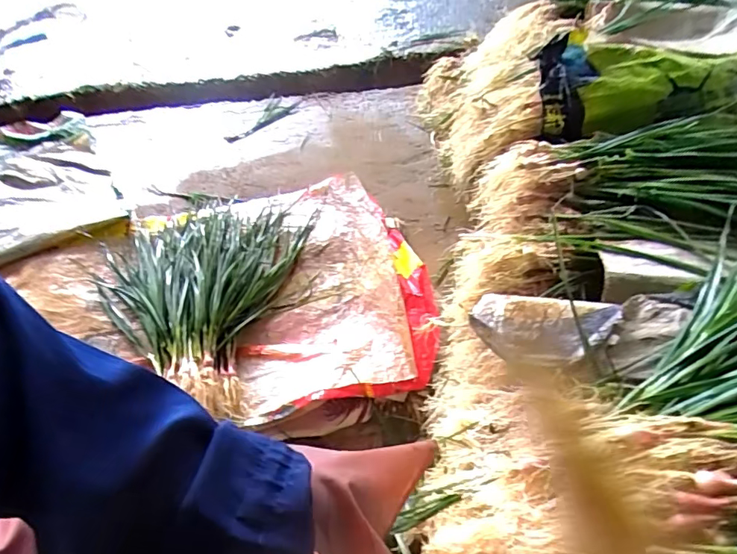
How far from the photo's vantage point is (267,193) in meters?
1.215

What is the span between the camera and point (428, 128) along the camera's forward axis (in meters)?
1.477

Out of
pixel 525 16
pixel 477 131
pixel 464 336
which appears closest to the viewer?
pixel 464 336

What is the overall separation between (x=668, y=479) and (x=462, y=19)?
7.957ft

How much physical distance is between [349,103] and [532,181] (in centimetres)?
93.3

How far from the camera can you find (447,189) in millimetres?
1294

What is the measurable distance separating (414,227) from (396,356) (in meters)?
0.431

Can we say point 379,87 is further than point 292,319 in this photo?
Yes

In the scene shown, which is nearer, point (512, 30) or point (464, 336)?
point (464, 336)

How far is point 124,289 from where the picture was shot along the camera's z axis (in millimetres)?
950

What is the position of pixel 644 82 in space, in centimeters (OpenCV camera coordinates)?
(50.0, -35.3, 91.7)

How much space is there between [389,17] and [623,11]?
1267 mm

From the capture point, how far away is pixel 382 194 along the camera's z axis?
1281 mm

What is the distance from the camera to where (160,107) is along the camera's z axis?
4.627 ft

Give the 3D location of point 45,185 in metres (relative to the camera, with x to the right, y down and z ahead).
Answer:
(-0.800, -0.226, 1.179)

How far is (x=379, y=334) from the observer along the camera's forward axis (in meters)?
0.914

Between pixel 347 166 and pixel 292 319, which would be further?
pixel 347 166

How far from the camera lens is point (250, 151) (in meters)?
1.385

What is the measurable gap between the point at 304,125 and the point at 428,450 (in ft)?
3.951

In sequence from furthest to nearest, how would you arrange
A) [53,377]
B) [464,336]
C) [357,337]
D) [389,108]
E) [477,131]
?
[389,108] > [477,131] > [357,337] > [464,336] > [53,377]

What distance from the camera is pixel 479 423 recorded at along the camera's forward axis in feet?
2.064

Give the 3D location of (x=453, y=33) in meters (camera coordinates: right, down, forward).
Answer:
(0.356, -1.021, 2.088)

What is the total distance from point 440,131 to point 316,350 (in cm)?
79.8
